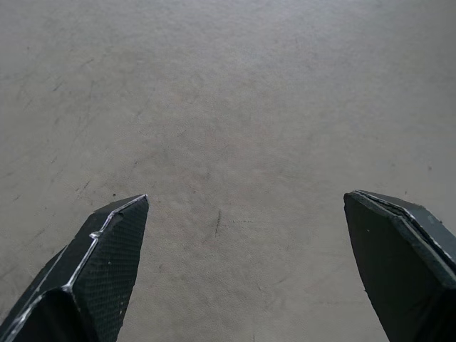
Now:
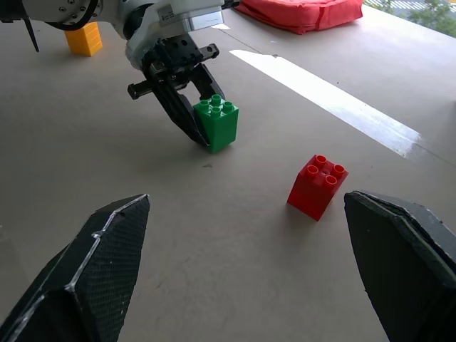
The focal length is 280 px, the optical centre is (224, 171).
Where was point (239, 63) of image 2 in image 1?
out of view
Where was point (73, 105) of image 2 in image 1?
out of view
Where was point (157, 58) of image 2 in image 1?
out of view
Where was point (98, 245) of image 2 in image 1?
on the gripper
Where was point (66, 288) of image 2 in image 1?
on the gripper
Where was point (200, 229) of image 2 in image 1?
[100, 32]
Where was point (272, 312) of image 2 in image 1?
[187, 102]
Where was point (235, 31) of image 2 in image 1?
out of view
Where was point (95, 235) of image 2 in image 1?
on the gripper
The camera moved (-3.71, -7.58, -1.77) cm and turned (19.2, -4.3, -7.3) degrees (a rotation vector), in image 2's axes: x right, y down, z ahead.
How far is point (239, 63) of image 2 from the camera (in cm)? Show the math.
Match in image 1: out of view, so can't triangulate
Estimated depth ≈ 38.7 cm
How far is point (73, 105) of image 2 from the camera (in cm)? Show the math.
Match in image 1: out of view, so can't triangulate
Estimated depth ≈ 30.2 cm
